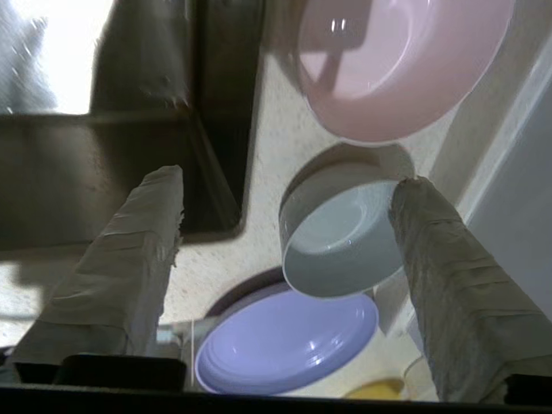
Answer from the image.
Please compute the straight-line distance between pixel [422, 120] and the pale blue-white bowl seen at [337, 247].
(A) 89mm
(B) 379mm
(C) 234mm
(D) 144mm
(D) 144mm

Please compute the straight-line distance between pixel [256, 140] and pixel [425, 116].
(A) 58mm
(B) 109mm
(B) 109mm

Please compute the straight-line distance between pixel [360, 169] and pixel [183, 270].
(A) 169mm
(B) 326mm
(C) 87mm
(A) 169mm

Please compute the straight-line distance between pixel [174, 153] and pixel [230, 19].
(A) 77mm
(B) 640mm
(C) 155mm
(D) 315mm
(C) 155mm

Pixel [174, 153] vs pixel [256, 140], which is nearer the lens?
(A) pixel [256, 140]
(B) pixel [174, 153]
(A) pixel [256, 140]

